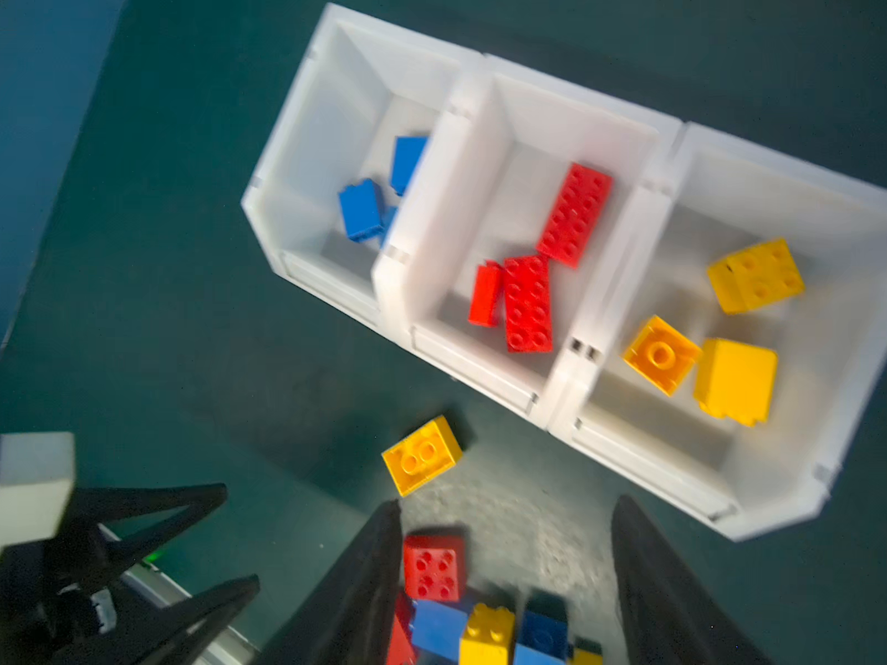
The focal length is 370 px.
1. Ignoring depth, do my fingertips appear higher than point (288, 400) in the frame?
no
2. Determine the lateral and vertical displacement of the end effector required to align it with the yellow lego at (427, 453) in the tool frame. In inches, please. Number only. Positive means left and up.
+1.9, -4.9
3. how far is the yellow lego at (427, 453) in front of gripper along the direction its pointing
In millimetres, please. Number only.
139
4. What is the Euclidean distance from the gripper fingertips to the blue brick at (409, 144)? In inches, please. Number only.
10.9
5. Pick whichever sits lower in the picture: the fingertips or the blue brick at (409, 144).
the fingertips
